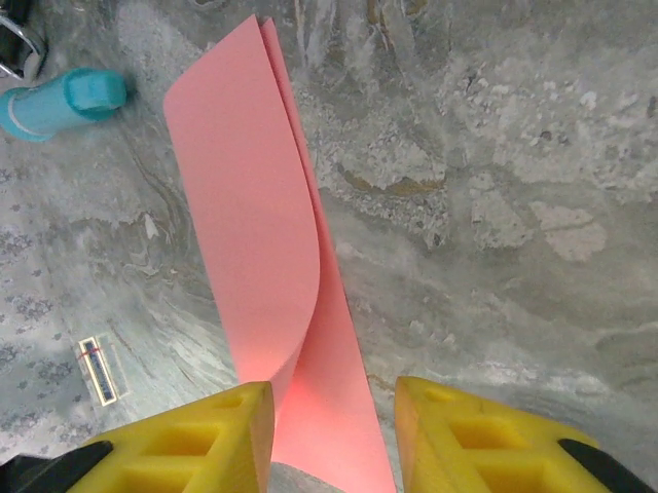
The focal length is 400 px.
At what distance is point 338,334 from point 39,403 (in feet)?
2.424

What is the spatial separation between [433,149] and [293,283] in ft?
0.283

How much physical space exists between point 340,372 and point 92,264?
0.372 m

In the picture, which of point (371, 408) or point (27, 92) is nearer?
point (371, 408)

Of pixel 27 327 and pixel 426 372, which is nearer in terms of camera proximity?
pixel 426 372

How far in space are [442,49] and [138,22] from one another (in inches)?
7.41

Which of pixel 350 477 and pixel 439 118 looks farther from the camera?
pixel 350 477

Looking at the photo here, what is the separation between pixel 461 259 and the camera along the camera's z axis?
0.365 ft

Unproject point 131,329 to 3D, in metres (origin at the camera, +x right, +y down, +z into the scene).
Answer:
(-0.190, 0.078, 0.380)

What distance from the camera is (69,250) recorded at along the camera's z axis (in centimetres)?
50.0

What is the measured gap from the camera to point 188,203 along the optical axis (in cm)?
22.4

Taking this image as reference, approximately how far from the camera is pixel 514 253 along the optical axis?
100 mm

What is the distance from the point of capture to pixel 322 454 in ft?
0.619

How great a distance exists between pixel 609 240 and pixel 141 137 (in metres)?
0.250

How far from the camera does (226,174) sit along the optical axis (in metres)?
0.187

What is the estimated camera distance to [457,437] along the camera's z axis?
0.236ft

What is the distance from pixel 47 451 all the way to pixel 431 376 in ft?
2.596

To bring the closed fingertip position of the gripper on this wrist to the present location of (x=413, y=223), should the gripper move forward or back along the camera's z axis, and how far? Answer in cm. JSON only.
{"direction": "forward", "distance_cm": 2.6}

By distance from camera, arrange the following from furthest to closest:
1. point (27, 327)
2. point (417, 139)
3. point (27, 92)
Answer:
1. point (27, 327)
2. point (27, 92)
3. point (417, 139)

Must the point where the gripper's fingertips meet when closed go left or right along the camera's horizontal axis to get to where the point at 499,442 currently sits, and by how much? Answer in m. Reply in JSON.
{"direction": "right", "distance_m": 0.029}

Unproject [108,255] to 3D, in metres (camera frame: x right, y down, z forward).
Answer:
(-0.207, 0.008, 0.372)

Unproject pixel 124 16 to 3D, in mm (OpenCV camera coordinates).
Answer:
(-116, -130, 224)

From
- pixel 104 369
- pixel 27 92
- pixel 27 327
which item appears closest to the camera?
pixel 27 92

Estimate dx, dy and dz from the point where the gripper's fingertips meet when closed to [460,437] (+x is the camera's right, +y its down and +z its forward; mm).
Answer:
(22, -1, -21)

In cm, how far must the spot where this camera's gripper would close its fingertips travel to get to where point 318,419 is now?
10.1

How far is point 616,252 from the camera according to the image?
0.084 meters

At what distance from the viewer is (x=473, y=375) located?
11.8 cm
